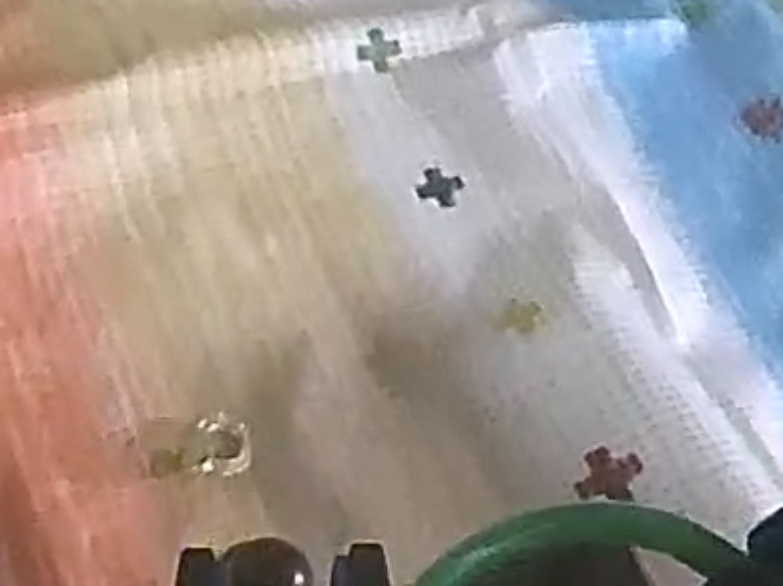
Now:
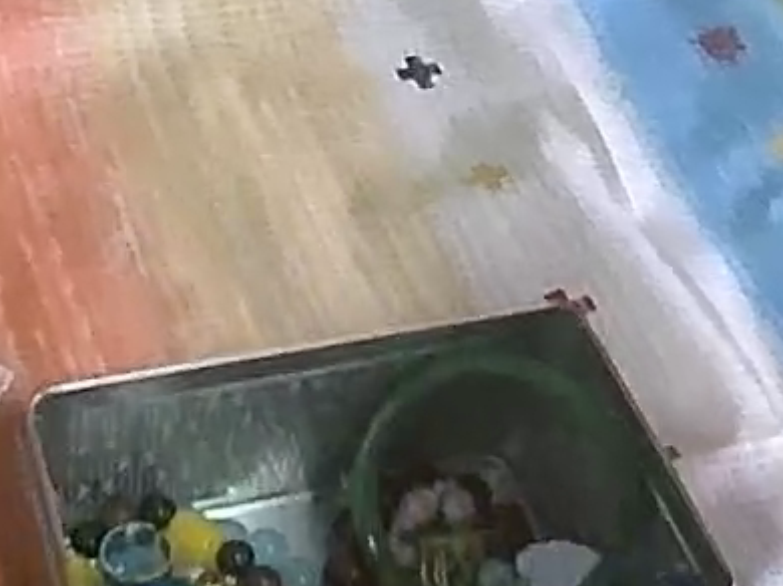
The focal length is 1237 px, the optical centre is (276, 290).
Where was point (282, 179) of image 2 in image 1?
[293, 334]
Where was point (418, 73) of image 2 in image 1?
[438, 189]
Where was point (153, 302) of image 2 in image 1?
[157, 497]
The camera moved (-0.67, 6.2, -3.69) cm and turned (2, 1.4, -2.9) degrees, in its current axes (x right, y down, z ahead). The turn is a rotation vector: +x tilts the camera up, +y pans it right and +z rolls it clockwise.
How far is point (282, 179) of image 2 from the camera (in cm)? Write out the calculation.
Match in image 1: (293, 334)
Lens distortion: small
Without the rotation = (293, 334) rotated by (-2, -1.4, 2.9) degrees = (259, 377)
Disparity in y = 377 - 179 = 198 px
Pixels from centre = 377 - 290 = 87 px
Depth = (focal length * move down - pixels from centre * move ahead) / disparity = (1237 * 6.2 - 87 * (-3.69)) / 198 = (7669.4 - (-321.03)) / 198 = 7990.43 / 198 = 40.4 cm
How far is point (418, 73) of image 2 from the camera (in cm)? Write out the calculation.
Match in image 1: (438, 189)
Lens distortion: small
Without the rotation = (438, 189) rotated by (-2, -1.4, 2.9) degrees = (411, 240)
Disparity in y = 240 - 73 = 167 px
Pixels from centre = 240 - 290 = -50 px
Depth = (focal length * move down - pixels from centre * move ahead) / disparity = (1237 * 6.2 - (-50) * (-3.69)) / 167 = (7669.4 - 184.5) / 167 = 7484.9 / 167 = 44.8 cm
